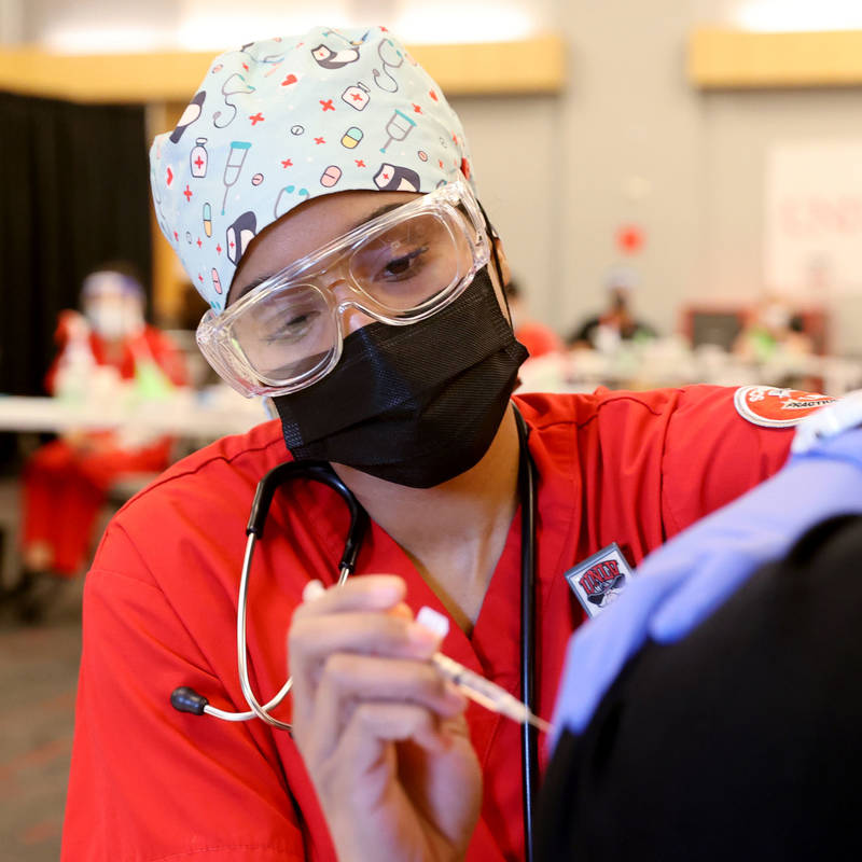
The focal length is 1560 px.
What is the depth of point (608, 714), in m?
0.618
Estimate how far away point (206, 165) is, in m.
0.989
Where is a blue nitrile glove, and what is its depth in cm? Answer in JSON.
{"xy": [730, 557], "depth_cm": 62.4}
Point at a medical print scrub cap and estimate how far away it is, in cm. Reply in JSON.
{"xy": [296, 141], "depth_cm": 97.1}
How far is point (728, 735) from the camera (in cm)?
58.8
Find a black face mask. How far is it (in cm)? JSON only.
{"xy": [412, 394], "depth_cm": 96.4}
